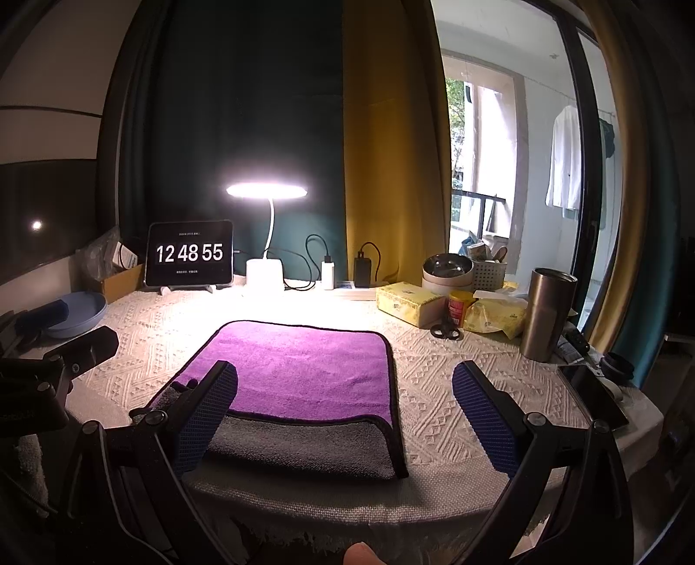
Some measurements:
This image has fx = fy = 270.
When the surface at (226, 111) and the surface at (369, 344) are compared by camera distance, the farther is the surface at (226, 111).
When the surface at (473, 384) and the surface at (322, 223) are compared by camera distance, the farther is the surface at (322, 223).
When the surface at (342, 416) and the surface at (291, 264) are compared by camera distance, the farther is the surface at (291, 264).
